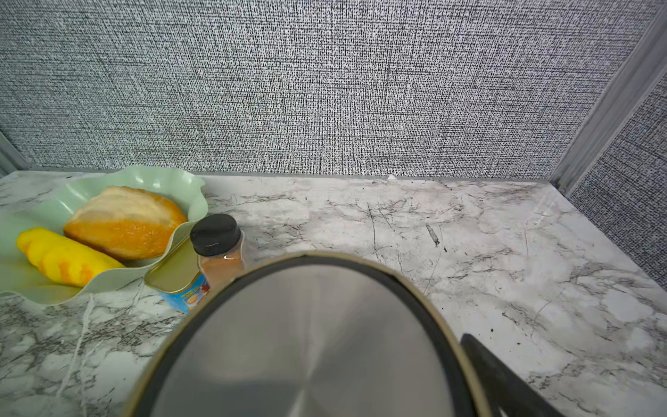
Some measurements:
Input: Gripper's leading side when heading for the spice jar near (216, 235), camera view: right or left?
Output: left
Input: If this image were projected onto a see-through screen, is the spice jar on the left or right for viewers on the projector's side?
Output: left
